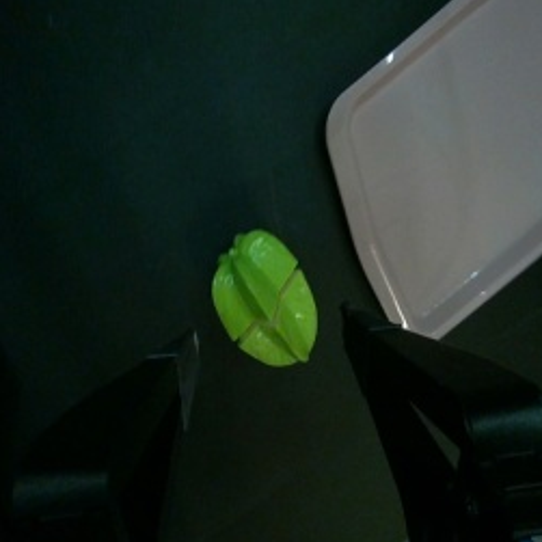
estimated 3D distance, the spot at (331, 14) to the spot at (141, 78) - 12.2cm
camera range to the spot at (428, 303) - 25.9cm
closest to lens, the spot at (236, 432) or the spot at (59, 78) - the spot at (59, 78)
the spot at (428, 303) ↔ the spot at (59, 78) distance - 27.3cm
the spot at (163, 331) depth - 23.2cm
the spot at (331, 14) camera distance - 21.3cm
